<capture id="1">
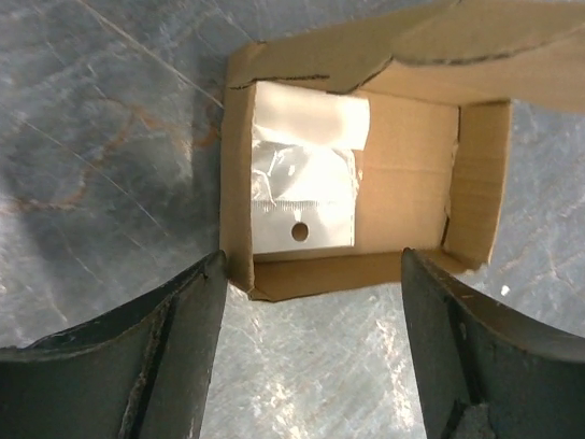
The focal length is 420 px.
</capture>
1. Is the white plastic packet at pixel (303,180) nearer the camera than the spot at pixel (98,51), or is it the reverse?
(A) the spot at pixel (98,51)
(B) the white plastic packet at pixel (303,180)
(A) the spot at pixel (98,51)
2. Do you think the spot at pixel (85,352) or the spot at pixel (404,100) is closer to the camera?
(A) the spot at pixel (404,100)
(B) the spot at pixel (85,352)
(B) the spot at pixel (85,352)
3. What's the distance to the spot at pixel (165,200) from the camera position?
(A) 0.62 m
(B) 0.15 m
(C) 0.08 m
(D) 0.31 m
(B) 0.15 m
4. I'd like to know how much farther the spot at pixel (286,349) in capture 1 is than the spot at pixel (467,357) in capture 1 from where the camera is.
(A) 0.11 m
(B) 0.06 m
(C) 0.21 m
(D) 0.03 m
(A) 0.11 m
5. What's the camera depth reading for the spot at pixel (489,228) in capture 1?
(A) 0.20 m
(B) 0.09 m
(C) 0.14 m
(A) 0.20 m
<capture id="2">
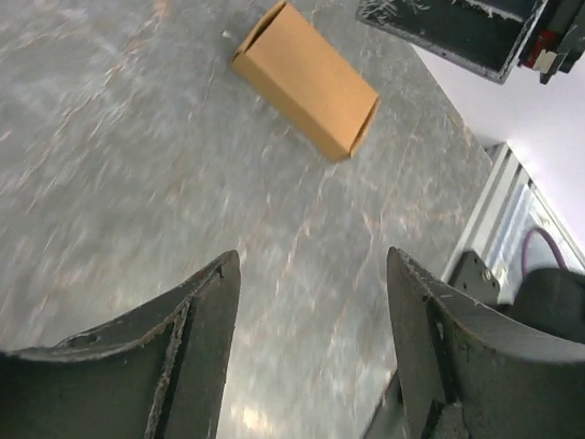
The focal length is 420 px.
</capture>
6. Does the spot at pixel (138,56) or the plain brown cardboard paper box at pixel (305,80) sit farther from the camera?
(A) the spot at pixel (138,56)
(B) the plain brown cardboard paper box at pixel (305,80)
(B) the plain brown cardboard paper box at pixel (305,80)
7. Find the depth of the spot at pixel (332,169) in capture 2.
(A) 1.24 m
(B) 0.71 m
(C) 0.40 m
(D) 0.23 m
(C) 0.40 m
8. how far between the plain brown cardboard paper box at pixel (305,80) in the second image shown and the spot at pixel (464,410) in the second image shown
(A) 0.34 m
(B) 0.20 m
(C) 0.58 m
(A) 0.34 m
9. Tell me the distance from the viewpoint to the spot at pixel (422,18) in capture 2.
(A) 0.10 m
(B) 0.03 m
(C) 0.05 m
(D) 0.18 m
(D) 0.18 m
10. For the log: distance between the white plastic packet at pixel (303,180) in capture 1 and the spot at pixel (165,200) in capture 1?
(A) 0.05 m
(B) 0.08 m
(A) 0.05 m
